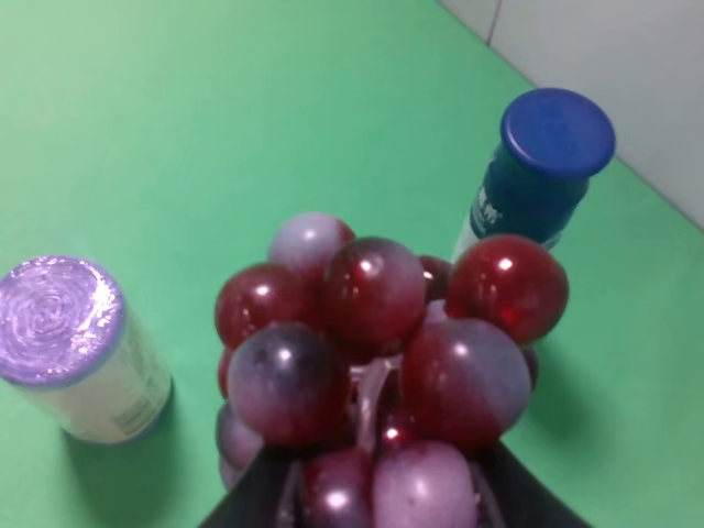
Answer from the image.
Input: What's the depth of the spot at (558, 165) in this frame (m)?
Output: 0.267 meters.
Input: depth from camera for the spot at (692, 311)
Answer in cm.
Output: 43.0 centimeters.
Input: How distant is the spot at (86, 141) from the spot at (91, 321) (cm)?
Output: 21.4 centimeters.
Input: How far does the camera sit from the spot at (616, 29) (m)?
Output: 0.419 meters.
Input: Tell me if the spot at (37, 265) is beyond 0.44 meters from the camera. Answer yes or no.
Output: No.
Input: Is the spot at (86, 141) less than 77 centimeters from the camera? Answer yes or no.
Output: Yes.
